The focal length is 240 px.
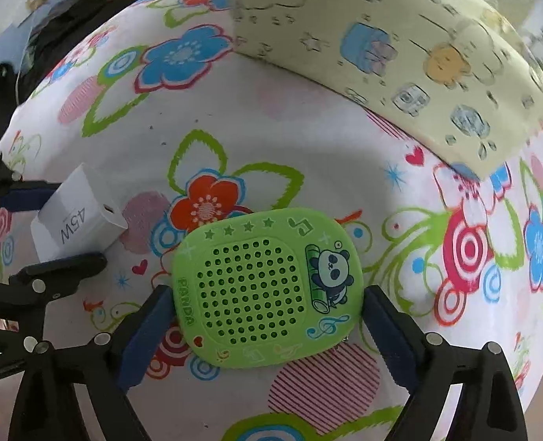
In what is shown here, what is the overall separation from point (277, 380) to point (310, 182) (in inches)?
4.17

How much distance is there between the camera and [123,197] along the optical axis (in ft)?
0.41

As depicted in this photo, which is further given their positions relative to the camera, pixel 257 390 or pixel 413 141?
pixel 413 141

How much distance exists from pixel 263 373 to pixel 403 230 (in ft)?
0.35

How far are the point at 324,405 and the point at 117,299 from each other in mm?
127

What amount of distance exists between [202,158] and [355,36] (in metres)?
0.11

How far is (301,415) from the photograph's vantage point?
0.320 ft

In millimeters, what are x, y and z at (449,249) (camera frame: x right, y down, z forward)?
(111, 18, 120)

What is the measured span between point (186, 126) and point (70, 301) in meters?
0.14

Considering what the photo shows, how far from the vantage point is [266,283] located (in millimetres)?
106

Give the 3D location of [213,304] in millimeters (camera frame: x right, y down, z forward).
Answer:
(-27, 38, 104)

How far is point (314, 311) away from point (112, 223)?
107 mm

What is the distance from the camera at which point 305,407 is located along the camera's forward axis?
3.86 inches

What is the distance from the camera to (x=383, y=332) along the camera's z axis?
8.4 centimetres

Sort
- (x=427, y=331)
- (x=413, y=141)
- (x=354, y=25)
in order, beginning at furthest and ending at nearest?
(x=413, y=141)
(x=427, y=331)
(x=354, y=25)

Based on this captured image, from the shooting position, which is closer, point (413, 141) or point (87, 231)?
point (87, 231)

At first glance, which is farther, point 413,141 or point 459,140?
point 413,141

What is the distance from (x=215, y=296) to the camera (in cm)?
10.5

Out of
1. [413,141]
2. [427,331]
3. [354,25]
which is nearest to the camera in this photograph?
[354,25]

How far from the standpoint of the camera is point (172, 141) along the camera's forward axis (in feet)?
0.44

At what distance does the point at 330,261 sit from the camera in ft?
0.36

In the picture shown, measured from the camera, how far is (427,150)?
0.447 ft

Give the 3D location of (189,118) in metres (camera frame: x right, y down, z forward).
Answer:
(-0.052, -0.065, 0.138)
